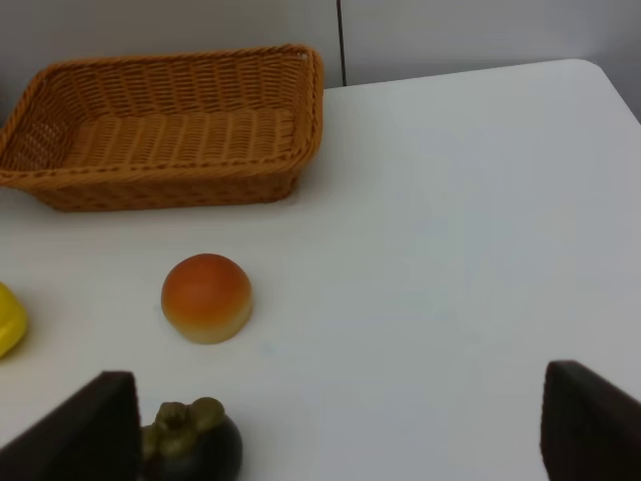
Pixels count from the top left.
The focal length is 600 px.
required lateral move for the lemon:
Left
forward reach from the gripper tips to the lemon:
299 millimetres
